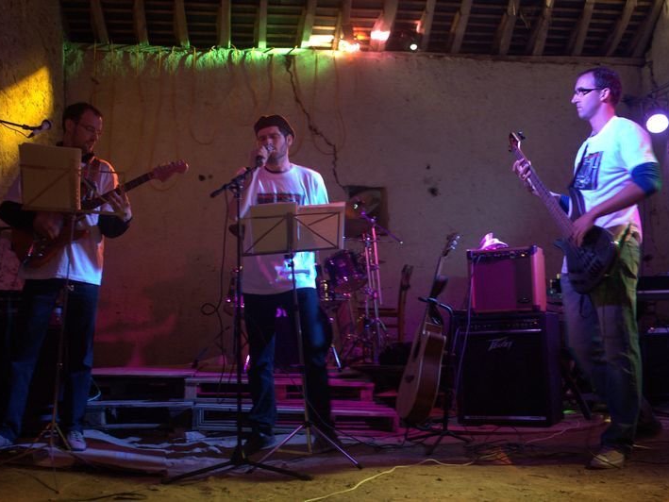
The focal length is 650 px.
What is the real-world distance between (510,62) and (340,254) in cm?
351

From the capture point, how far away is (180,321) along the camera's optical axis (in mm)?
7403

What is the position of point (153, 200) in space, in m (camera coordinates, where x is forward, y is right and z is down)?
(7.54, -2.13, -0.59)

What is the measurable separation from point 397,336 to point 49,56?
4933 mm

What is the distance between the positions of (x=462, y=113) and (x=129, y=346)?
4.85 meters

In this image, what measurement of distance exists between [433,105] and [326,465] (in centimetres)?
535

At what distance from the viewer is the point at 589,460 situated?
12.5ft

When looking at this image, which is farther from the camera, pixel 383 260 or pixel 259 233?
pixel 383 260

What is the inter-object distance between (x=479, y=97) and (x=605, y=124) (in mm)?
4371

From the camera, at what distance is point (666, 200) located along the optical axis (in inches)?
297

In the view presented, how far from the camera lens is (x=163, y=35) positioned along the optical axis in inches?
302

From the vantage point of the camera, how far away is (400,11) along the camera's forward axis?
25.1ft

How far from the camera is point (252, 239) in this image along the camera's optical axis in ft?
12.4

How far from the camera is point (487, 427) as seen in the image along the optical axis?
5.21 metres

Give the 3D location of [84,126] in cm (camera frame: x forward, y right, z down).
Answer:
(416, -162, -81)

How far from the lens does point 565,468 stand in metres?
3.67

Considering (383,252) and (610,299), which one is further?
(383,252)

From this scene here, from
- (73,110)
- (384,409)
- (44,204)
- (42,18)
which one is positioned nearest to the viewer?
(44,204)

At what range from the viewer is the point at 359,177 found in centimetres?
783

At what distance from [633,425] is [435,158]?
488cm

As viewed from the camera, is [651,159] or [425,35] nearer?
[651,159]

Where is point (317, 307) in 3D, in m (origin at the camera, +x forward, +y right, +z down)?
(4.28, -0.11, 0.37)

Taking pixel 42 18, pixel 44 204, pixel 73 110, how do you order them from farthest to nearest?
1. pixel 42 18
2. pixel 73 110
3. pixel 44 204
